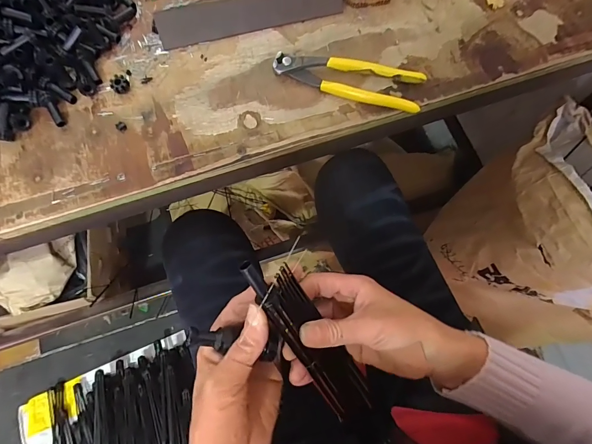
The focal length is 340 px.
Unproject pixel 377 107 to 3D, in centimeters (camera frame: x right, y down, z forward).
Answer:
(8.9, -12.5, 37.5)

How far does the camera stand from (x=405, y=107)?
0.37 m

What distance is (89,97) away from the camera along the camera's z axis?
1.247 feet

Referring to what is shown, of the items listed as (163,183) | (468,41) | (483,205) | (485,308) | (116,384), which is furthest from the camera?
(116,384)

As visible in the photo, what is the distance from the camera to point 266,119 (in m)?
0.37

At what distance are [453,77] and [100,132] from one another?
1.291ft

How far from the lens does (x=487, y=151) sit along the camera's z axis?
0.90 metres

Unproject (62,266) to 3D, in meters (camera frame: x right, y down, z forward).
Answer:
(-0.556, 0.107, 0.815)

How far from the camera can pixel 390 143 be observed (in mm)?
1080

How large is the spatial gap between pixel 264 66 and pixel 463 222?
0.53m

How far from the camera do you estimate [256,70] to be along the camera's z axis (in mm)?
394

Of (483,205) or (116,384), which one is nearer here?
(483,205)

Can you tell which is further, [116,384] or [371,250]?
[116,384]

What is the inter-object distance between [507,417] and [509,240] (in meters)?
0.36

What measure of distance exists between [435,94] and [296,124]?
0.520 feet

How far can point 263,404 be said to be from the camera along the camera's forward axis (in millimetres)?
263

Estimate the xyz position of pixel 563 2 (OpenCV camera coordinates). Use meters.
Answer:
(0.316, -0.259, 0.404)

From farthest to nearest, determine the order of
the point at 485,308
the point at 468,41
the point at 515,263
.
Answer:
the point at 485,308 → the point at 515,263 → the point at 468,41

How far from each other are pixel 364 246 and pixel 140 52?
348 mm

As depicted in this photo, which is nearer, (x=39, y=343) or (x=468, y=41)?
(x=468, y=41)

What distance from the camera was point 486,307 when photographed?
81.4cm

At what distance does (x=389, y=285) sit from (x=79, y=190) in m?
0.35

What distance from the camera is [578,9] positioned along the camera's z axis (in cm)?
39.9
